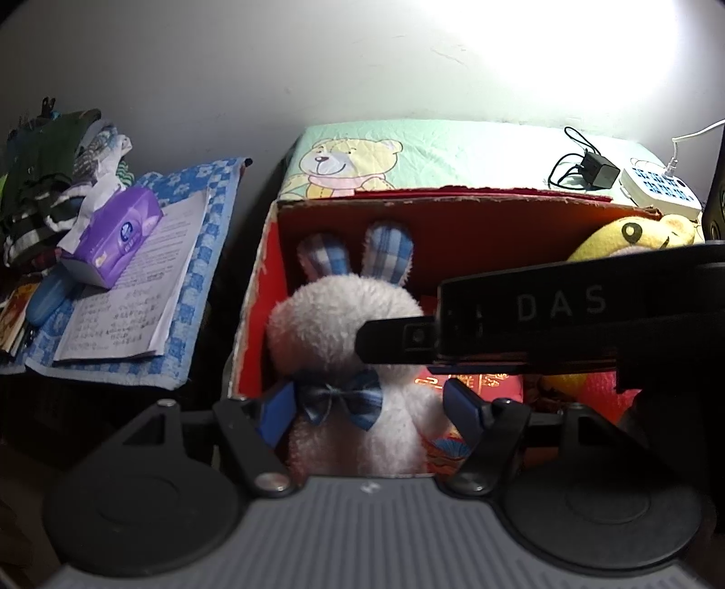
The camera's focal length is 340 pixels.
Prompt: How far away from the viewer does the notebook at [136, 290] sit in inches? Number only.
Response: 13.7

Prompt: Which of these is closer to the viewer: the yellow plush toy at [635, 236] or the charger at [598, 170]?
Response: yellow plush toy

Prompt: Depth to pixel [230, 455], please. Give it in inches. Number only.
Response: 2.7

